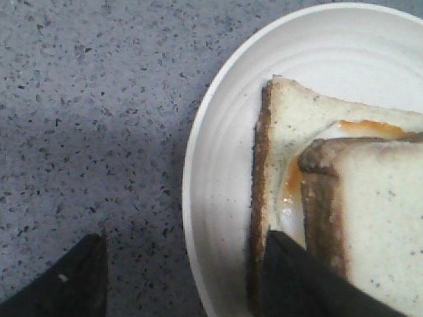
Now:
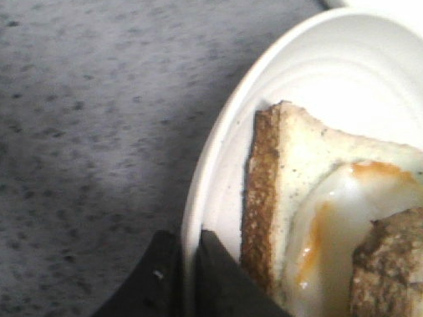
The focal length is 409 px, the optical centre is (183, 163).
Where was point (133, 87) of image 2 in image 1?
[178, 66]
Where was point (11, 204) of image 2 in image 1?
[117, 161]
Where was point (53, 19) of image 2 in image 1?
[113, 37]
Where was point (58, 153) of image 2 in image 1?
[138, 123]
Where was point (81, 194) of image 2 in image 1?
[160, 147]
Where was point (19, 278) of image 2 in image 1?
[134, 208]
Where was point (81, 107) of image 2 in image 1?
[146, 89]
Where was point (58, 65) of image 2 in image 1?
[124, 66]
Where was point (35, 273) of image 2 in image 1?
[144, 204]
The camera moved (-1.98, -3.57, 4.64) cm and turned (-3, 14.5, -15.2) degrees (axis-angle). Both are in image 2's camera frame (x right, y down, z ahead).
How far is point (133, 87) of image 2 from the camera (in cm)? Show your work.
Match in image 1: (178, 66)
Lens distortion: small
With the camera's turn undone = (178, 66) rotated by (3, -14.5, 15.2) degrees = (103, 28)
Parallax in y = 28 - 87 = -59 px
Pixels from centre = 28 - 163 = -135 px
Depth = (focal length · move down - pixels from centre · move ahead) / parallax = (409 · (-3.57) - (-135) · 4.64) / (-59) = (-1460.13 - (-626.4)) / (-59) = -833.73 / (-59) = 14.1 cm
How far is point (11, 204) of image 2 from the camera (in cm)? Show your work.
Match in image 1: (117, 161)
Lens distortion: small
With the camera's turn undone = (117, 161) rotated by (3, -14.5, 15.2) degrees = (11, 106)
Parallax in y = 106 - 204 = -98 px
Pixels from centre = 106 - 163 = -57 px
Depth = (focal length · move down - pixels from centre · move ahead) / parallax = (409 · (-3.57) - (-57) · 4.64) / (-98) = (-1460.13 - (-264.48)) / (-98) = -1195.65 / (-98) = 12.2 cm
